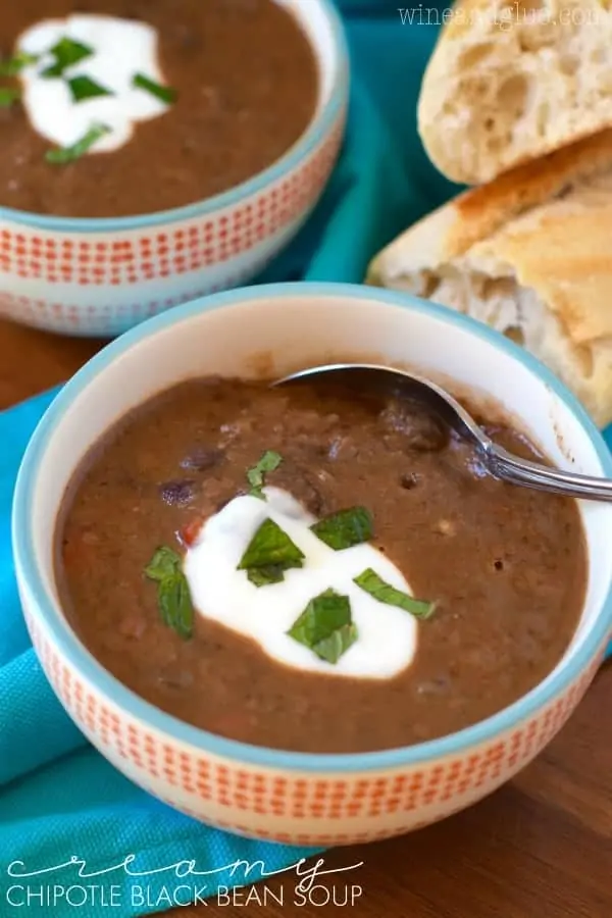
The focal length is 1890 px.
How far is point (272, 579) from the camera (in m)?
0.423
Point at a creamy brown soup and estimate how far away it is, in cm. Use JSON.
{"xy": [330, 472], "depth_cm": 45.3}
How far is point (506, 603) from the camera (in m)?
0.428
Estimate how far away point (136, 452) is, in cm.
45.8
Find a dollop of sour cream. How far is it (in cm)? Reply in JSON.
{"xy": [297, 590], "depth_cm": 42.3}
